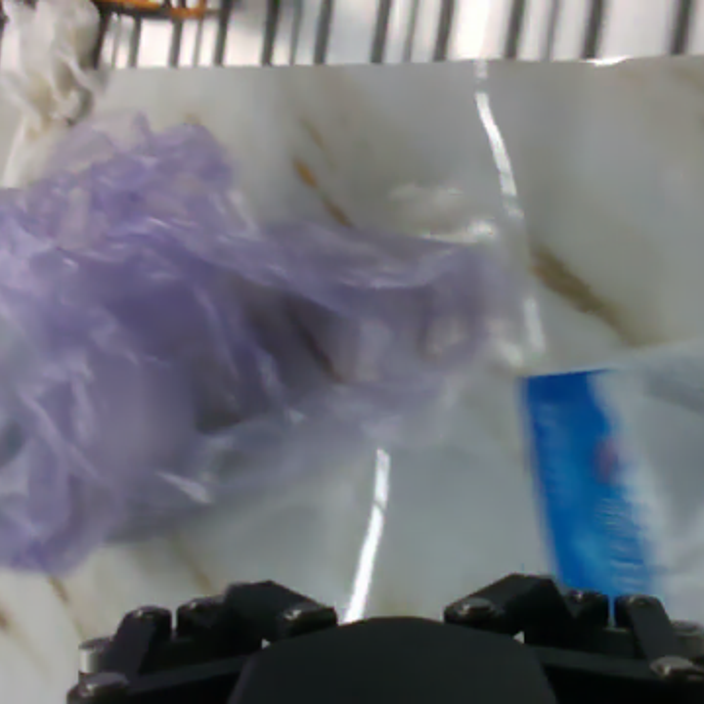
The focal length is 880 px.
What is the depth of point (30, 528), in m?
0.427
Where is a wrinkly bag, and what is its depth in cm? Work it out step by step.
Position in the image: (161, 349)
Edge pixels: (98, 130), (236, 492)
Size in pixels = sqrt((236 - 98)^2 + (492 - 130)^2) = 387 px
Actual size: about 18.3 cm
Distance from the camera = focal length * actual size / size in pixels = 880 * 18.3 / 387 = 41.6 cm
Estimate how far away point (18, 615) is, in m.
0.622
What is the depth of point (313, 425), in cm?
38.7
